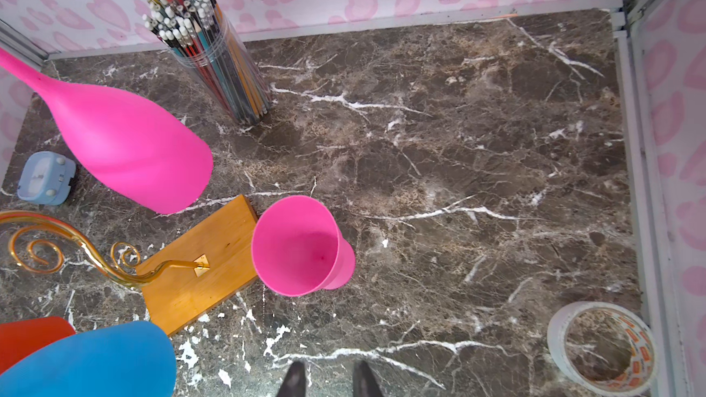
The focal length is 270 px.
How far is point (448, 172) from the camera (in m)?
0.391
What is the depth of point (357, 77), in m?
0.454
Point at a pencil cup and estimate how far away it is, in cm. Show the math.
Position in the image: (224, 69)
Edges: (197, 33), (258, 122)
Span in pixels = sqrt((258 - 197)^2 + (122 - 33)^2) = 108 px
Actual span: about 15.7 cm
Distance from the camera = focal length * actual span / span in pixels = 270 * 15.7 / 108 = 39.2 cm
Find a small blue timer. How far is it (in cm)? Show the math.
Position in the image: (48, 171)
Edges: (39, 204), (54, 153)
Span in pixels = sqrt((54 - 39)^2 + (204 - 153)^2) = 53 px
Actual span: about 9.2 cm
Distance from the camera = focal length * actual span / span in pixels = 270 * 9.2 / 53 = 46.9 cm
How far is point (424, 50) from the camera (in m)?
0.439
